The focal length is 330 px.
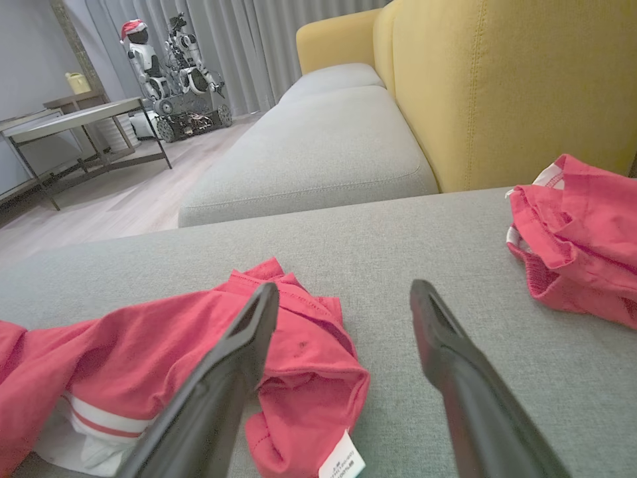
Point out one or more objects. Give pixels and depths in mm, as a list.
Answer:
- yellow backrest (511, 87): 481 mm

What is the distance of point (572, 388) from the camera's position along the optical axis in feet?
0.595

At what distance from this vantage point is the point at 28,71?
2.724m

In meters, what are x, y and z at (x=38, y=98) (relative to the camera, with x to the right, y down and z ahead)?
(-2.266, -1.137, 2.788)

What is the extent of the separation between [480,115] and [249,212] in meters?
0.455

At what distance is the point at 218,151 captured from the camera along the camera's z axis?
8.482 ft

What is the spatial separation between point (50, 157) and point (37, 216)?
573 mm

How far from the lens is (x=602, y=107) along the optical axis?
18.65 inches

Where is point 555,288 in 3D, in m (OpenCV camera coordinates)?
(0.168, 0.035, 0.217)

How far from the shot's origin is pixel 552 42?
0.443 m

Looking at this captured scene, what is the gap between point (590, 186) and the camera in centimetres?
25.2

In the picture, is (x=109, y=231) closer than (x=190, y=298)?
No

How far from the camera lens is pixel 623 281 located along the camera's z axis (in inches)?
7.67

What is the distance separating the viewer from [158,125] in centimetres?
324.0

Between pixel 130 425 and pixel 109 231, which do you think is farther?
pixel 109 231

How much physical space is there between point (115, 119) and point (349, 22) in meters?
2.146

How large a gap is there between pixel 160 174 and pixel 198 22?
2043mm
